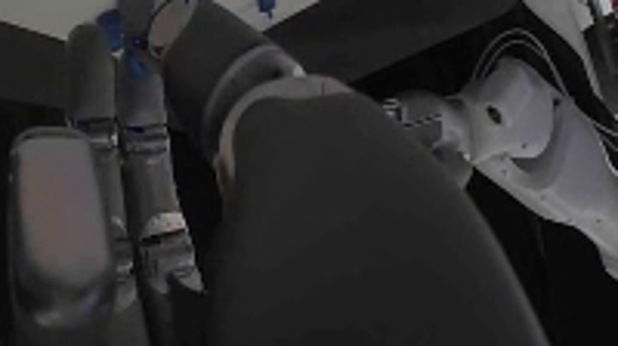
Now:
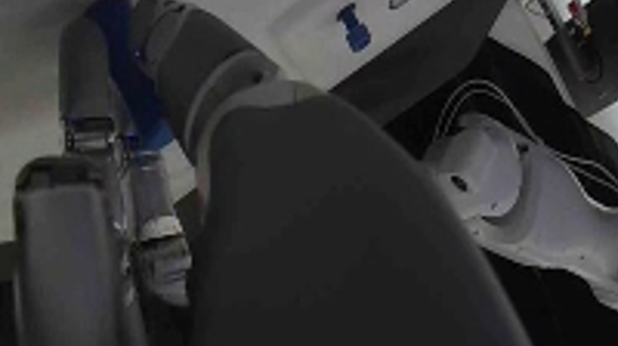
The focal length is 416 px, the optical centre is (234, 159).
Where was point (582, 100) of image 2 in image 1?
[611, 96]
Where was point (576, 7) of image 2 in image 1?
out of view
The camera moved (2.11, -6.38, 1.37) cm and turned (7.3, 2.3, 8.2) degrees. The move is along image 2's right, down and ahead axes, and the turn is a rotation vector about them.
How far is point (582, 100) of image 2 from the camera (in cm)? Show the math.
Same point in image 1: (611, 96)
Lens distortion: too large to triangulate
Depth by eye ≈ 134.9 cm
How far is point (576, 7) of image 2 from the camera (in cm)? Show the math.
Same point in image 1: out of view, so can't triangulate
Depth by eye ≈ 126.3 cm
